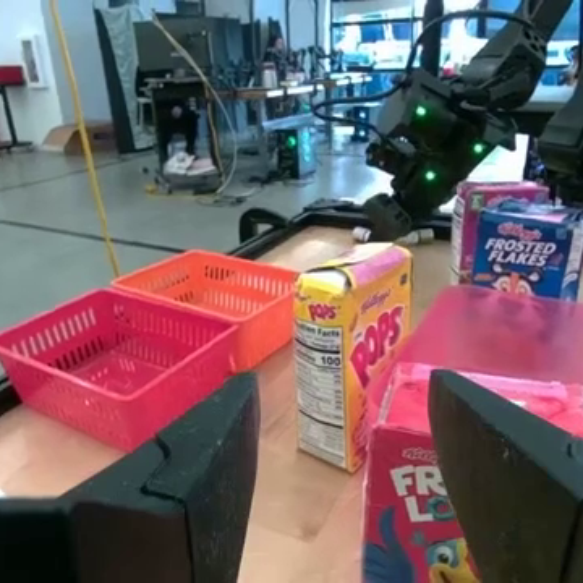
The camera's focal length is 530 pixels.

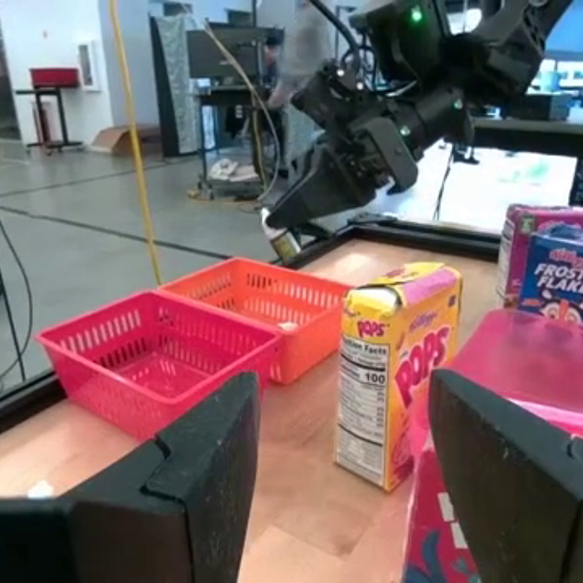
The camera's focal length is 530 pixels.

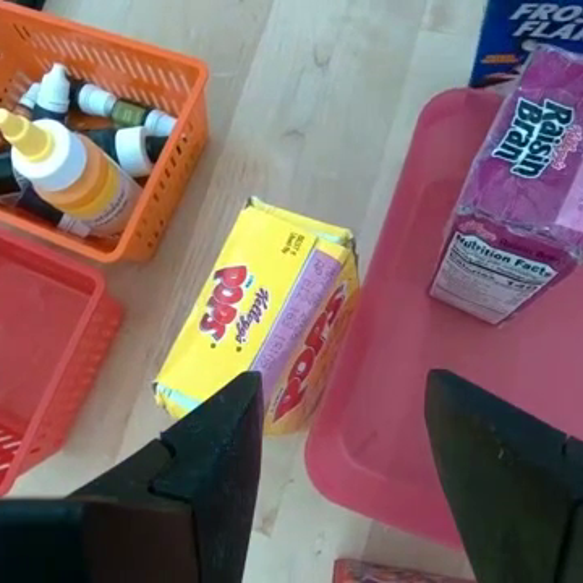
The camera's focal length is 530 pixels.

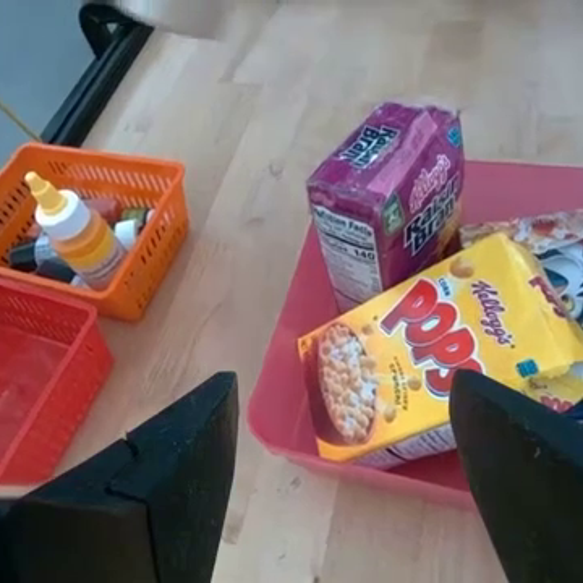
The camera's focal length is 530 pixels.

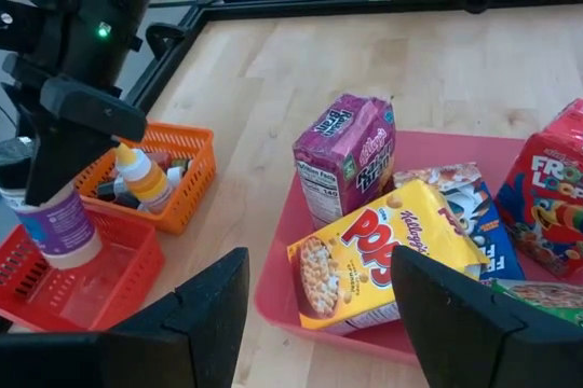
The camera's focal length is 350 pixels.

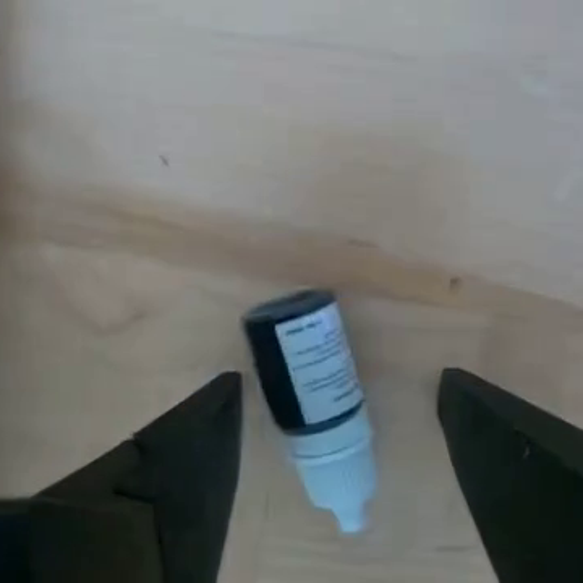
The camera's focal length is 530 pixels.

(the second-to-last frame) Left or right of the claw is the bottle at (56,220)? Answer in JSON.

{"result": "left"}

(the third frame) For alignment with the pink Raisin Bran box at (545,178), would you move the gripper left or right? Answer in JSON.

{"result": "right"}

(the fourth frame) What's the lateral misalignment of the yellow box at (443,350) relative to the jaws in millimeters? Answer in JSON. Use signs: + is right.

{"right_mm": 56}

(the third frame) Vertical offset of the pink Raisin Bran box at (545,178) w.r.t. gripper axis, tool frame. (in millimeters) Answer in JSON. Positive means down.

{"down_mm": -34}

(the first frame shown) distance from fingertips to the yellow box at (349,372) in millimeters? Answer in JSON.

{"result_mm": 182}

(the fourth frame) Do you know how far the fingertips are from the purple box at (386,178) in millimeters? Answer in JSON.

{"result_mm": 141}

